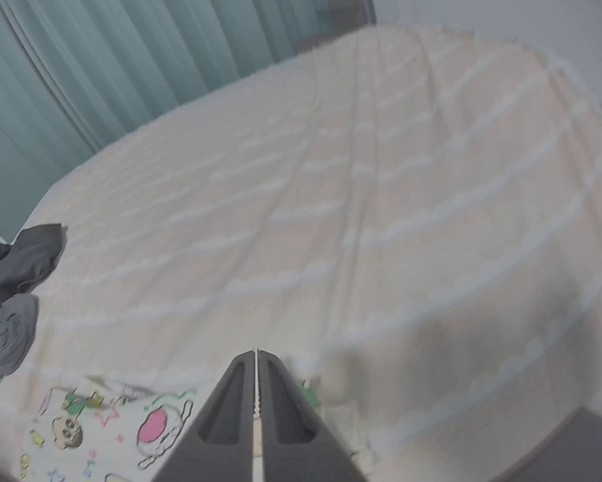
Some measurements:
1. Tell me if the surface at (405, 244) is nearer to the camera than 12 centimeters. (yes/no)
no
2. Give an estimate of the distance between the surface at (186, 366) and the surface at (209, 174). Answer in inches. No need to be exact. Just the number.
13
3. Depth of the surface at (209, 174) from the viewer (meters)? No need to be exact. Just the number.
0.39
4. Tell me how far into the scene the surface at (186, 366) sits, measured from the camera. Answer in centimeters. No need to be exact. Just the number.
18
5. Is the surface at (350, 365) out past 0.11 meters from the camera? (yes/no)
yes
